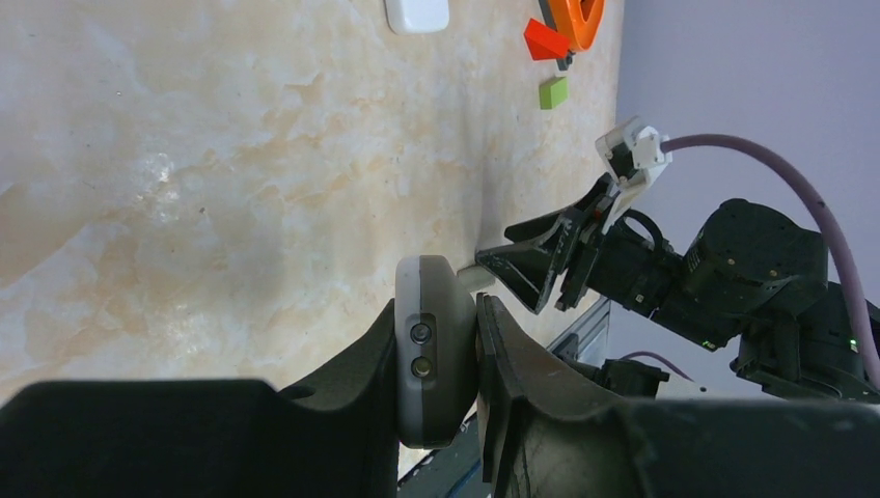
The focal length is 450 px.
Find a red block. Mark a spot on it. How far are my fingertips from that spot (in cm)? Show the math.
Where the fingertips would meet: pixel (447, 307), depth ~ 14.9 cm
Red block: pixel (548, 44), depth ~ 45.5 cm
Forward = object depth - fingertip depth = 45.5 - 14.9 = 30.6 cm
Right of the fingertips ~ 10.3 cm
Down from the fingertips ~ -22.8 cm
Total distance = sqrt(forward**2 + right**2 + down**2) = sqrt(30.6**2 + 10.3**2 + (-22.8)**2) = 39.5 cm
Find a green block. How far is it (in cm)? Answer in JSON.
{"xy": [554, 87], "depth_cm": 49.8}
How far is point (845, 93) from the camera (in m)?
0.632
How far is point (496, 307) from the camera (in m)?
0.139
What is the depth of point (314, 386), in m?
0.078
